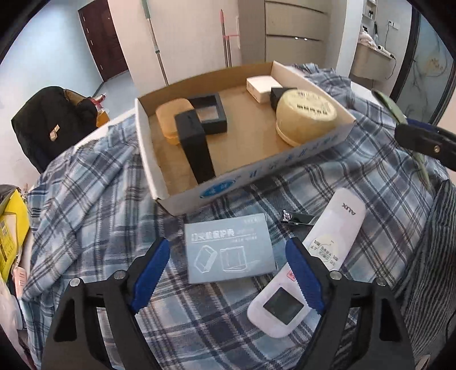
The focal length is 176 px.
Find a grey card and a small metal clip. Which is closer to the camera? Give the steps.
Grey card: pixel (228, 251), depth: about 12.0 cm
Small metal clip: pixel (296, 219), depth: about 14.3 cm
Comparison: 12.0 < 14.3
Closer: grey card
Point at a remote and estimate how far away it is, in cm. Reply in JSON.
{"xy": [329, 237], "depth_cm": 11.9}
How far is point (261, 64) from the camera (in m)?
0.236
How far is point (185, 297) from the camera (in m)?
0.121
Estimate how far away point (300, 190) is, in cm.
16.3
